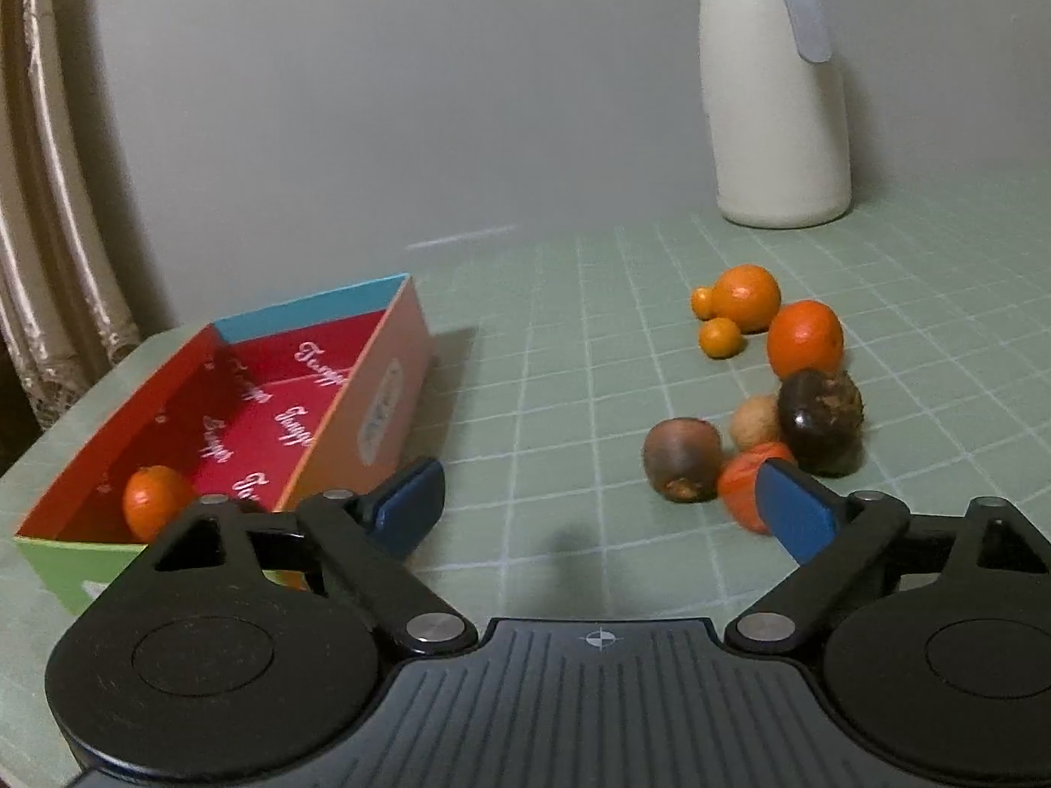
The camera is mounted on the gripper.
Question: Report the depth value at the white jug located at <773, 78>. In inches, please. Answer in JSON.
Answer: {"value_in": 16.0}

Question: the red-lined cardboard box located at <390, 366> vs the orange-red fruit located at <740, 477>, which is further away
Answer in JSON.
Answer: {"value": "red-lined cardboard box"}

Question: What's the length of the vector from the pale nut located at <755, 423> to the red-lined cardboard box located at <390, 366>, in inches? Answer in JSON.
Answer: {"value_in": 7.0}

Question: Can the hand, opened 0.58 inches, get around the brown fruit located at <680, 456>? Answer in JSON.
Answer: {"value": false}

